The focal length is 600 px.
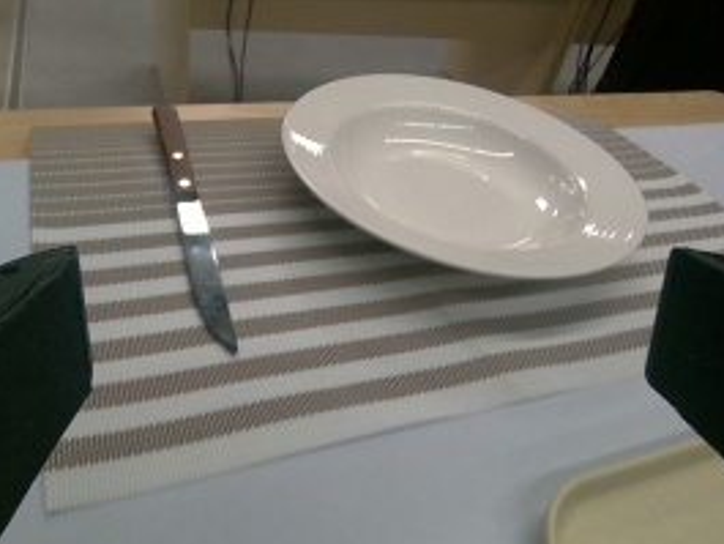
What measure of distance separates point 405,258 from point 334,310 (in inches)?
2.38

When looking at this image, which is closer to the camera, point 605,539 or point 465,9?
point 605,539

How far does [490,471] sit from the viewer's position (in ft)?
0.779

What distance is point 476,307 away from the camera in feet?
1.010

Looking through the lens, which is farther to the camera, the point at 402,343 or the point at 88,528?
the point at 402,343

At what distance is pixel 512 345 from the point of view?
0.956ft

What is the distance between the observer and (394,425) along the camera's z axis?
24.3cm

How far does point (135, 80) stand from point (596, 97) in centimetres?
157.7

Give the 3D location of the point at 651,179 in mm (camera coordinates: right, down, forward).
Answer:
(215, -70, 463)

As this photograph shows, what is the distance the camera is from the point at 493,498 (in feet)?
0.749

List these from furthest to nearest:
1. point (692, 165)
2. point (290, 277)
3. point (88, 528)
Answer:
1. point (692, 165)
2. point (290, 277)
3. point (88, 528)

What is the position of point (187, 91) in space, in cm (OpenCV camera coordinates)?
(-48.1, -49.5, 157.8)

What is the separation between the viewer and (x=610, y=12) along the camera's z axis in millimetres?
1842

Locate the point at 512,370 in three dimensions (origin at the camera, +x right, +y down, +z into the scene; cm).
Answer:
(6.8, 4.5, 27.9)

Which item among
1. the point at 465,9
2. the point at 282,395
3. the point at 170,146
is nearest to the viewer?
the point at 282,395

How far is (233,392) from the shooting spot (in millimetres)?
237

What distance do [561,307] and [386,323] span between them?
10.1cm

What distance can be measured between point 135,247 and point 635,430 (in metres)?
0.246

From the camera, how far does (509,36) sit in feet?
6.020

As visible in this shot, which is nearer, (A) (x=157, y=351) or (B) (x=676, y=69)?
(A) (x=157, y=351)

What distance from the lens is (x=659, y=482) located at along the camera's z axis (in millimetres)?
247

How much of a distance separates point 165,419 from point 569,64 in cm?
200.5

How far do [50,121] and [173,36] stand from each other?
1242 mm
